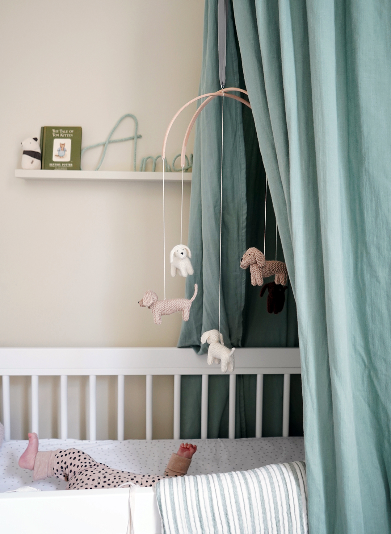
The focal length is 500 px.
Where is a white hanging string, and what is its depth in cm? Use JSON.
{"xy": [221, 219], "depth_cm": 126.2}
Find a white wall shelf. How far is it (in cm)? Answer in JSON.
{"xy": [98, 175], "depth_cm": 146.2}
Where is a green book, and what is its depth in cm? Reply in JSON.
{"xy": [61, 147], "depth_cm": 149.4}
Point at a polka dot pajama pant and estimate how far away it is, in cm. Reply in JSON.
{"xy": [96, 471], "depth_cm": 114.1}
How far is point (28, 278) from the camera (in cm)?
154.8
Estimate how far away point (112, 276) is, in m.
1.56
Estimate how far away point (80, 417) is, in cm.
156.5
